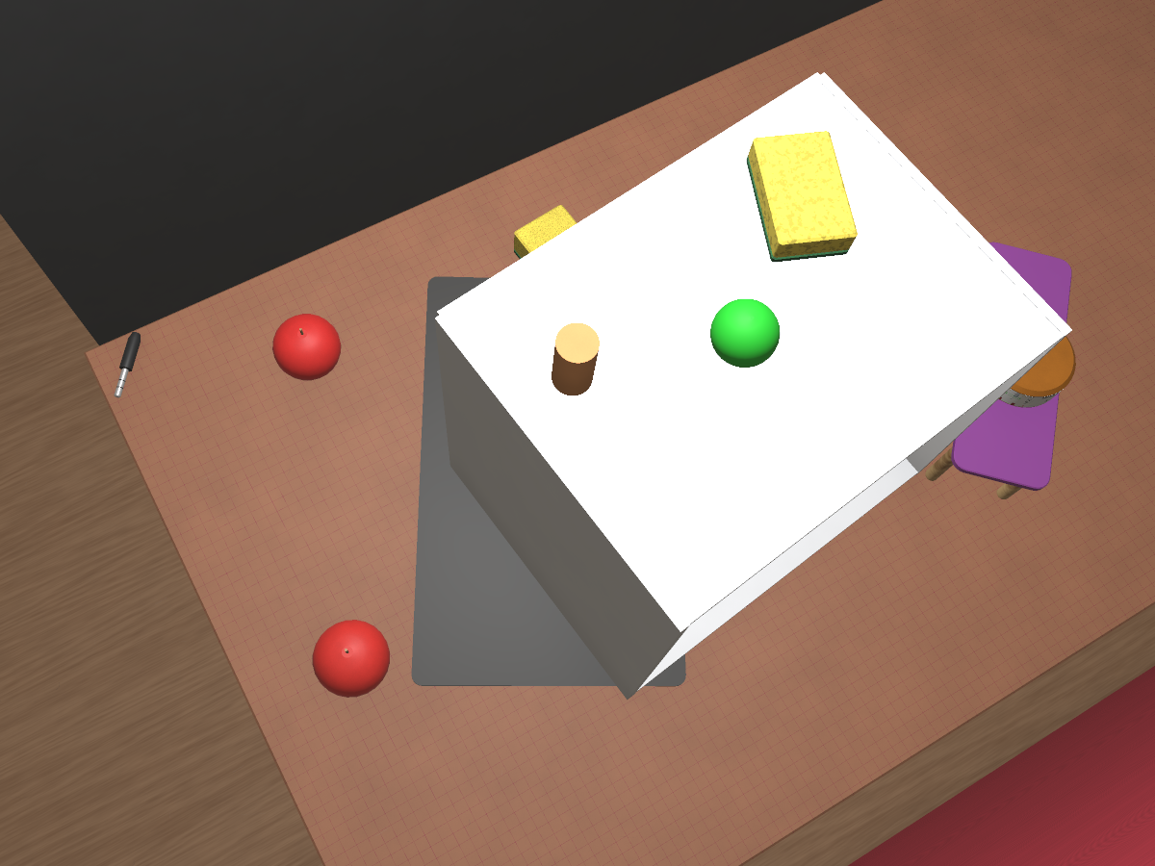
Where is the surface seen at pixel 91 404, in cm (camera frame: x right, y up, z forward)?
(-76.3, 4.5, 181.2)

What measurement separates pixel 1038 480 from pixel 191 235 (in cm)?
95.0

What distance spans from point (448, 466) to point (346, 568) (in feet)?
0.452

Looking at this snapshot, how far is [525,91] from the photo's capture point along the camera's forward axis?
4.686 feet

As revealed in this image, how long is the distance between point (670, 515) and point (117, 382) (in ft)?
2.049

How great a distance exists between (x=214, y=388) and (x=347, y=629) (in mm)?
298

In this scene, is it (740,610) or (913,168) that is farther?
(740,610)

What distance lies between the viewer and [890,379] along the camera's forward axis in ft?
2.728

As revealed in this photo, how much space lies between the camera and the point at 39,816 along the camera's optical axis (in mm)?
1596

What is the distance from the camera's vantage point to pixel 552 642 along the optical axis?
107.1 centimetres

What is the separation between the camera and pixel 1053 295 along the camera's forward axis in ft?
3.738

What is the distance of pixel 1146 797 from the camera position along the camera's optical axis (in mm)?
1073

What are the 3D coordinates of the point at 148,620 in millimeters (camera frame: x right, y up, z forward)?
(-632, -276, 1700)

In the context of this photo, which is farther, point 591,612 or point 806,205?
point 591,612

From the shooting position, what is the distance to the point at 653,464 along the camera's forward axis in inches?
31.34

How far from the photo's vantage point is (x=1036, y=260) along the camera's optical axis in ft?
3.782
